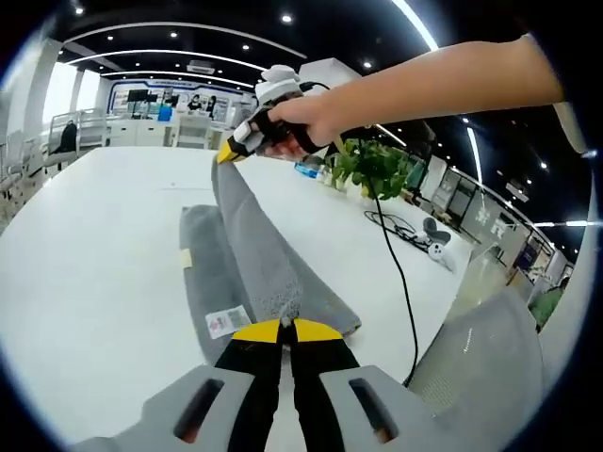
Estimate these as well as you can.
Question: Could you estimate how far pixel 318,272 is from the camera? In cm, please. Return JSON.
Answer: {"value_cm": 33.8}

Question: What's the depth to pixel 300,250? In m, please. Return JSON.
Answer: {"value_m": 0.382}

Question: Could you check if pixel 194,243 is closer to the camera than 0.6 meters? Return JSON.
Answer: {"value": true}

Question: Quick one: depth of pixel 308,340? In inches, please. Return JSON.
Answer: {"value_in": 3.3}

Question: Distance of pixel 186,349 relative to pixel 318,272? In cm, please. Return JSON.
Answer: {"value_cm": 24.4}

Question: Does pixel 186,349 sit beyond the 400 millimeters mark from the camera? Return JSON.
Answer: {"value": false}

